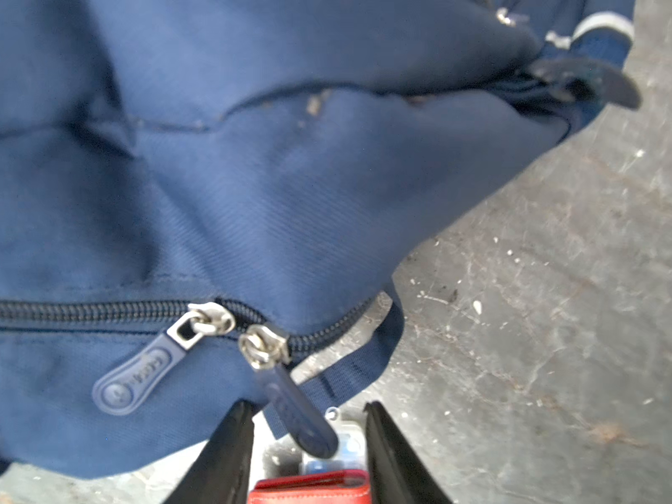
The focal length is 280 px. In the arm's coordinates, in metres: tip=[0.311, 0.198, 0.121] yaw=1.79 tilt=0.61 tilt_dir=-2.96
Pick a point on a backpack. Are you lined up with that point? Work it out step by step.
Backpack: pixel (193, 170)
Going straight down, the gripper lands at: (316, 413)
Gap right in the picture ≈ -0.027 m
Gap up in the picture ≈ 0.058 m
Picture right, in the arm's axes = (cos(yaw), sin(yaw)) = (cos(1.79), sin(1.79)) = (-0.217, 0.976)
Picture up, in the arm's axes = (-sin(yaw), cos(yaw)) = (-0.976, -0.217)
Move = gap right * picture right + gap up * picture up = -0.027 * (-0.217, 0.976) + 0.058 * (-0.976, -0.217) = (-0.051, -0.039) m
Target = tip + move = (0.311, 0.198) + (-0.051, -0.039) = (0.260, 0.159) m
Distance to move = sqrt((-0.051)^2 + (-0.039)^2) = 0.064 m
Lined up (within 0.02 m)? 0.064 >= 0.02, so no
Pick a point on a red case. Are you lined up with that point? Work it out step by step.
Red case: pixel (342, 487)
Going straight down, the gripper lands at: (316, 413)
Gap right in the picture ≈ 0.019 m
Gap up in the picture ≈ -0.069 m
Picture right, in the arm's axes = (cos(yaw), sin(yaw)) = (cos(1.79), sin(1.79)) = (-0.217, 0.976)
Picture up, in the arm's axes = (-sin(yaw), cos(yaw)) = (-0.976, -0.217)
Move = gap right * picture right + gap up * picture up = 0.019 * (-0.217, 0.976) + (-0.069) * (-0.976, -0.217) = (0.063, 0.034) m
Target = tip + move = (0.311, 0.198) + (0.063, 0.034) = (0.374, 0.232) m
Distance to move = sqrt(0.063^2 + 0.034^2) = 0.072 m
Lined up (within 0.02 m)? 0.072 >= 0.02, so no
